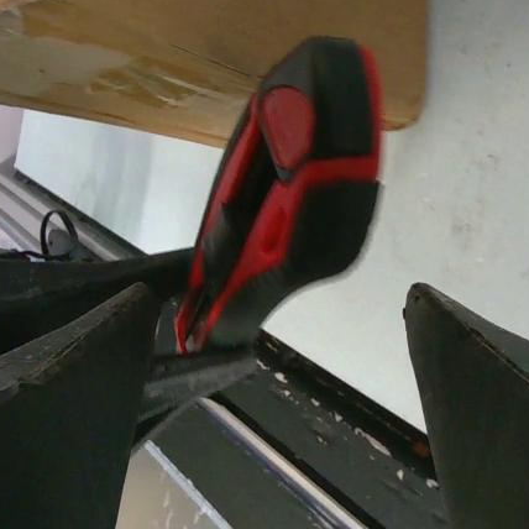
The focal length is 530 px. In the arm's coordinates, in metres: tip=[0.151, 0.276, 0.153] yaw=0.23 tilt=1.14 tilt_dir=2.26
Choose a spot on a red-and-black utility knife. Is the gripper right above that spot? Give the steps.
Red-and-black utility knife: at (289, 210)
Where the gripper would land: (495, 283)
Offset right in the picture ~ 0.040 m (as if seen from straight overhead; perspective puts the point's pixel left of the landing spot)
Offset up in the picture ~ 0.017 m
Picture right, in the arm's axes = (cos(yaw), sin(yaw)) = (cos(0.23), sin(0.23)) = (0.974, 0.228)
Picture up, in the arm's axes = (-sin(yaw), cos(yaw)) = (-0.228, 0.974)
Move = offset right * picture right + offset up * picture up = 0.040 * (0.974, 0.228) + 0.017 * (-0.228, 0.974) = (0.035, 0.026) m
New position = tip + move = (0.151, 0.276) + (0.035, 0.026) = (0.186, 0.302) m
Length of the move = sqrt(0.035**2 + 0.026**2) = 0.044 m
Lined up (within 0.02 m)? 0.044 >= 0.02, so no
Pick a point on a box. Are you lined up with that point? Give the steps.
Box: at (114, 29)
Where the gripper would land: (495, 283)
Offset right in the picture ~ -0.052 m
Offset up in the picture ~ 0.087 m
Picture right, in the arm's axes = (cos(yaw), sin(yaw)) = (cos(0.23), sin(0.23)) = (0.974, 0.228)
Picture up, in the arm's axes = (-sin(yaw), cos(yaw)) = (-0.228, 0.974)
Move = offset right * picture right + offset up * picture up = -0.052 * (0.974, 0.228) + 0.087 * (-0.228, 0.974) = (-0.070, 0.073) m
New position = tip + move = (0.151, 0.276) + (-0.070, 0.073) = (0.081, 0.349) m
Length of the move = sqrt((-0.070)**2 + 0.073**2) = 0.101 m
Lined up (within 0.02 m)? 0.101 >= 0.02, so no
